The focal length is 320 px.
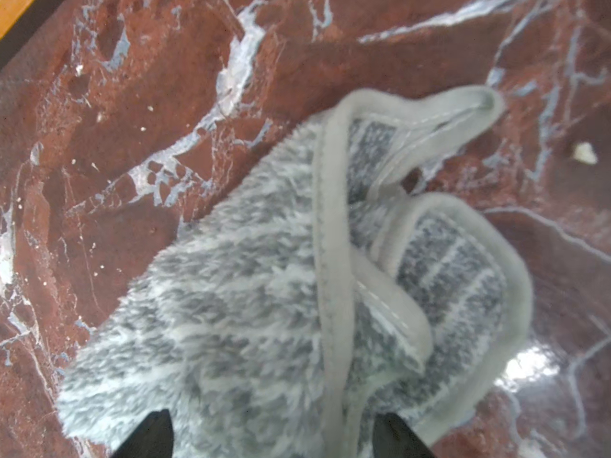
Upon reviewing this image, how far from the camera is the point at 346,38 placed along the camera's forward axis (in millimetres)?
117

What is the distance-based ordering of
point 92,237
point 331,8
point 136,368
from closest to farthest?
point 136,368, point 331,8, point 92,237

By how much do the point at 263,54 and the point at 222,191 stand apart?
0.169 ft

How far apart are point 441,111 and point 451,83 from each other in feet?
0.037

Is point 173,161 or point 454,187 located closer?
point 454,187

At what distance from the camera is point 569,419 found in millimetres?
105

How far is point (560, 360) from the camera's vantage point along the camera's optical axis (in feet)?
0.345

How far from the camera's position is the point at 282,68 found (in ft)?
0.403

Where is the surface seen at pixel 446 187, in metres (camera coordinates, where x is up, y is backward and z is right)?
(0.012, -0.111, 0.045)

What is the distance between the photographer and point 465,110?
106 millimetres

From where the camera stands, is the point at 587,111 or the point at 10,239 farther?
the point at 10,239

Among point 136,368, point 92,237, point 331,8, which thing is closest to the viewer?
point 136,368

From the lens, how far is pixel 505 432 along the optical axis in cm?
10.9

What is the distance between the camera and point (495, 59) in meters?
0.107

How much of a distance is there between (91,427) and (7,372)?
12.5 centimetres

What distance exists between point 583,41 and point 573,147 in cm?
2.7

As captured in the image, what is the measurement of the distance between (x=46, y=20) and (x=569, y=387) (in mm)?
255

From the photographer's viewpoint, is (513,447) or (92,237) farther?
(92,237)

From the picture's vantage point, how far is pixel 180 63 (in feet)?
0.437

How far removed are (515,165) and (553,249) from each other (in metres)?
0.026

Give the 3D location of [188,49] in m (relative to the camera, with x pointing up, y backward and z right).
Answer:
(0.070, -0.132, -0.050)

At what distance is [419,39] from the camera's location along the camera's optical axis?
0.112 metres

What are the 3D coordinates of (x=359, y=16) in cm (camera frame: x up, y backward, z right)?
(6.8, -11.6, 1.8)
